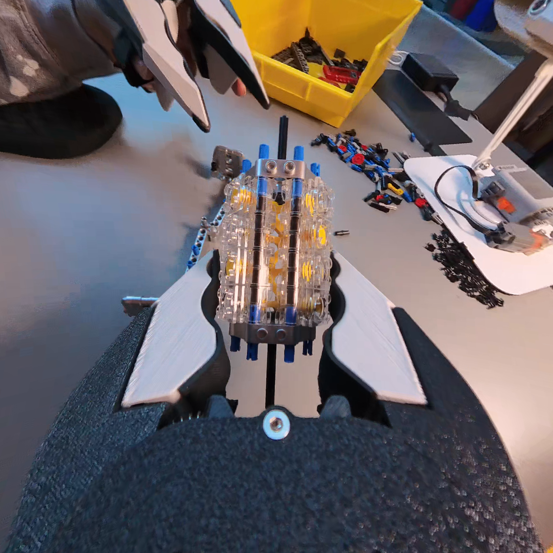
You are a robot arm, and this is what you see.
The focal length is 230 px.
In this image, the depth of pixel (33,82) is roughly 24.1 cm.
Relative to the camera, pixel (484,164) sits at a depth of 32.8 cm.
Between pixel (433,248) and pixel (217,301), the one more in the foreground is pixel (217,301).
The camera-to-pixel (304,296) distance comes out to 9.9 cm.
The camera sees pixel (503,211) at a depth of 29.5 cm.
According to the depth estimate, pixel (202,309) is 9.0 cm from the camera.
